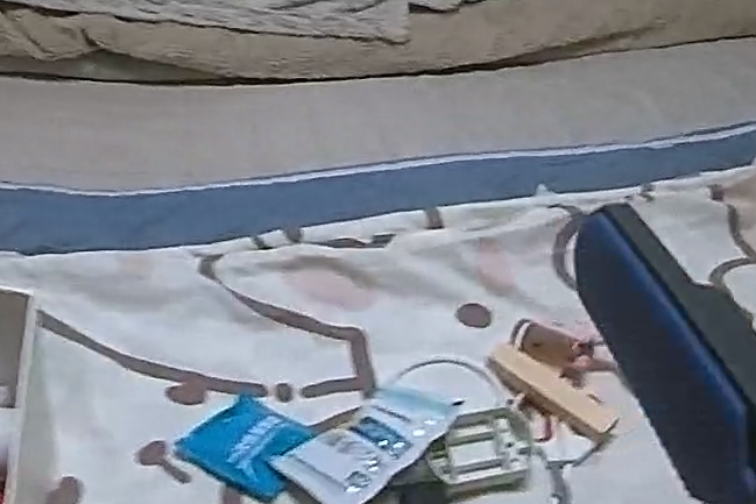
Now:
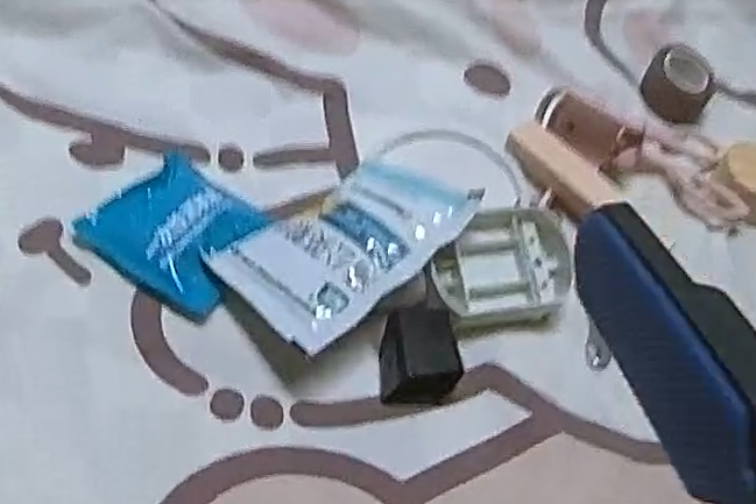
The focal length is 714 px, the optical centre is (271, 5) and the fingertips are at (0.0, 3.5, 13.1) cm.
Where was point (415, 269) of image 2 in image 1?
[415, 457]
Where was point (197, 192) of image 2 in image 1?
[262, 418]
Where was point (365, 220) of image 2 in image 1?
[380, 428]
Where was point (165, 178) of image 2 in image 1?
[238, 409]
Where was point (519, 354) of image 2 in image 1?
out of view
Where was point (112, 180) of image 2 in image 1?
[199, 412]
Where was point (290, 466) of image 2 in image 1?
out of view
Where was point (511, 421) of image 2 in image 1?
out of view
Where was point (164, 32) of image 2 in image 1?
[228, 304]
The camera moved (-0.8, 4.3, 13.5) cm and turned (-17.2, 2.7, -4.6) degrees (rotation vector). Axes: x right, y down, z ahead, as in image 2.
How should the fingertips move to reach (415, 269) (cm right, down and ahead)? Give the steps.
Match in image 1: (415, 457)
Lens distortion: too large to triangulate
Depth ≈ 24.7 cm
Right of the camera ≈ 5.3 cm
Down from the camera ≈ 9.7 cm
From the fingertips = (right, down, depth) − fingertips = (5.3, 9.7, 24.7) − (0.0, 3.5, 13.1) = (5.3, 6.2, 11.6) cm
Would closing now pinch that exact spot? no
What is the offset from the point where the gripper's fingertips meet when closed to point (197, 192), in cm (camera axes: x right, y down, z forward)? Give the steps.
Match in image 1: (262, 418)
Lens distortion: too large to triangulate
Depth ≈ 29.2 cm
Right of the camera ≈ -3.1 cm
Down from the camera ≈ 7.9 cm
From the fingertips = (right, down, depth) − fingertips = (-3.1, 7.9, 29.2) − (0.0, 3.5, 13.1) = (-3.1, 4.4, 16.1) cm
Would closing now pinch that exact spot? no
